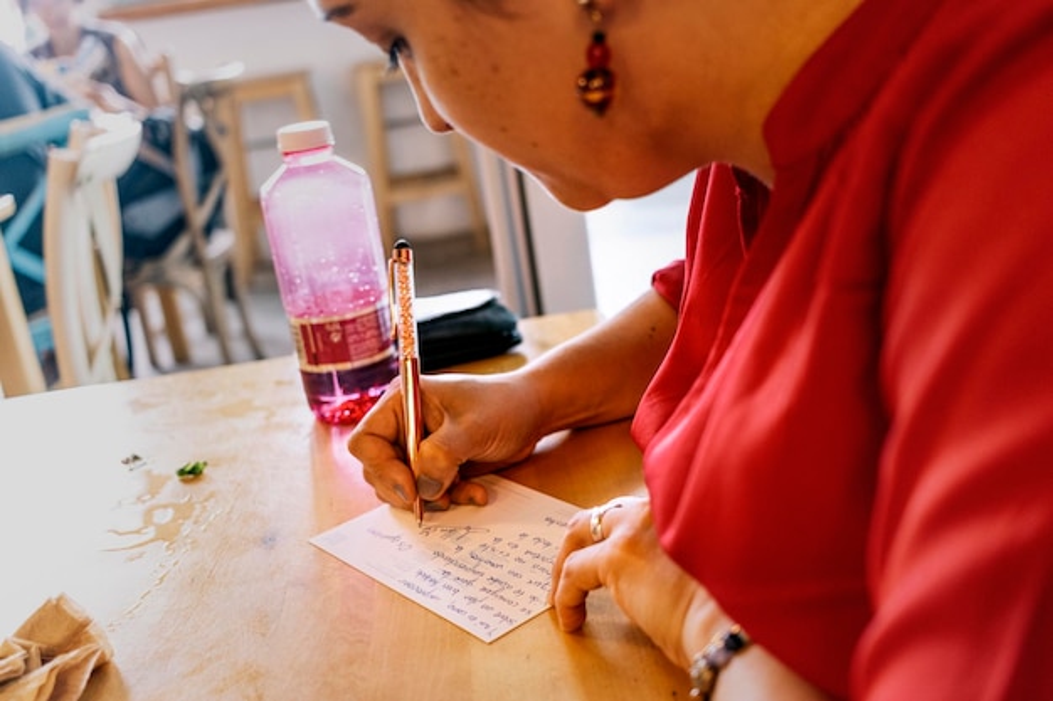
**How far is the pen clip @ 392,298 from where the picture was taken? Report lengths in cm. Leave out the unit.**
84.8

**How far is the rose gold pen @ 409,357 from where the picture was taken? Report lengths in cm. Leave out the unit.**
80.8

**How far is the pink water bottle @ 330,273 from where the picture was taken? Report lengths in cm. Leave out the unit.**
93.4

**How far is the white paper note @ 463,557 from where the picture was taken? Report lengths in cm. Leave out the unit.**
74.7

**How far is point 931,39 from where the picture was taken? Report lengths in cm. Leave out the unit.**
56.1

